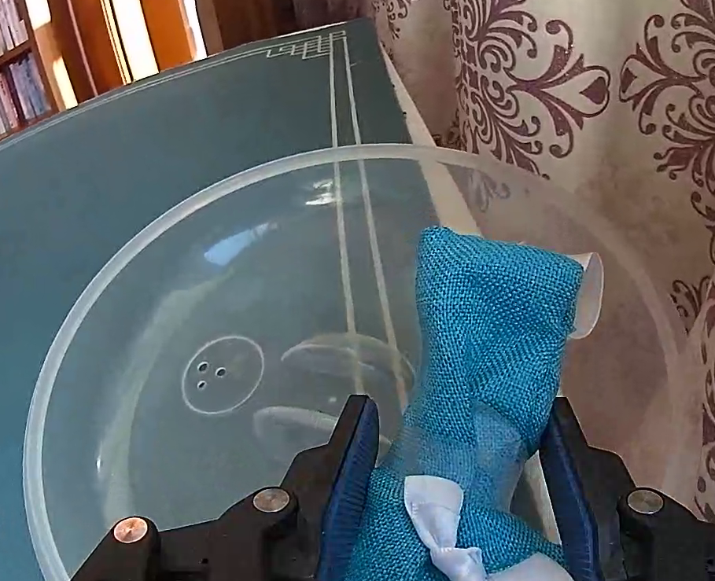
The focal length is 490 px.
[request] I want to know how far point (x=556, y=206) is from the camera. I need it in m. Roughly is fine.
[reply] 0.17
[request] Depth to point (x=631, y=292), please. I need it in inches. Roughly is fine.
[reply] 5
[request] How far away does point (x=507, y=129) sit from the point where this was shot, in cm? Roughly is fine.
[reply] 18
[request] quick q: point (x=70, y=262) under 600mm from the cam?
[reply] yes
